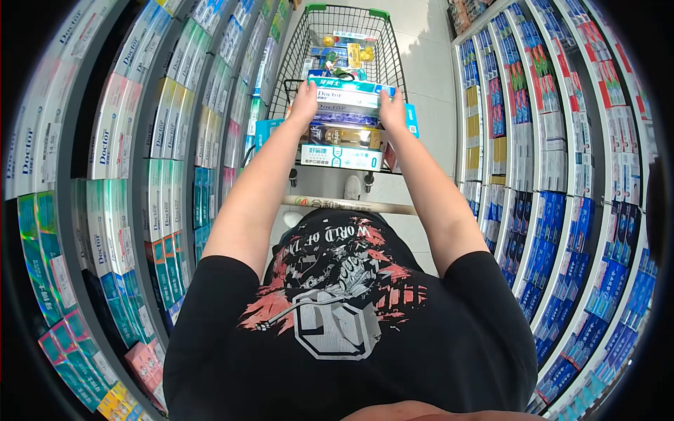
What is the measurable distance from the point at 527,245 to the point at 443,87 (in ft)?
4.486

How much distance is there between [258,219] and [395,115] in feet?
1.170

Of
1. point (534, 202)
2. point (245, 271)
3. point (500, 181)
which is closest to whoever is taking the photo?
point (245, 271)

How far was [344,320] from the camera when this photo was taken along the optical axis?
0.767 feet

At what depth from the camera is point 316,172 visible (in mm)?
1413

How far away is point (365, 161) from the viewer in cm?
55.4

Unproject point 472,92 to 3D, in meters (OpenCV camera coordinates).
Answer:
(1.015, -0.892, 1.192)

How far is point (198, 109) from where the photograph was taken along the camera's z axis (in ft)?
1.884

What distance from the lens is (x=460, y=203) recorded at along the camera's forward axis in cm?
31.7

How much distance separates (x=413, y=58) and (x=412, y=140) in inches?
61.35

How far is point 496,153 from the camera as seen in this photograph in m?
1.076

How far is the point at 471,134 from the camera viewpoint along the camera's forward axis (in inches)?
50.29

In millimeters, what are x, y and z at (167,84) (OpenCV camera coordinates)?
(-469, -354, 381)

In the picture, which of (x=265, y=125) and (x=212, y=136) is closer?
(x=265, y=125)

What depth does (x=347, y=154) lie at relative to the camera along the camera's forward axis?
1.797ft

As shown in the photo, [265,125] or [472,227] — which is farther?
[265,125]

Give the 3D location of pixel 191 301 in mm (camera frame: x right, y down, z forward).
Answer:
(-164, 102, 189)

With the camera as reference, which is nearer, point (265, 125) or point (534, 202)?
point (265, 125)

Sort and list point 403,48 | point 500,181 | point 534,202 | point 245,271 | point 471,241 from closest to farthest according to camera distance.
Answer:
point 245,271
point 471,241
point 534,202
point 500,181
point 403,48

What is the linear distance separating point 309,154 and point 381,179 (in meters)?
0.940

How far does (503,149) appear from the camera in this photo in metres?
1.003

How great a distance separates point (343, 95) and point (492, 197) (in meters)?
1.197

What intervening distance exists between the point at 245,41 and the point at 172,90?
60.7 centimetres
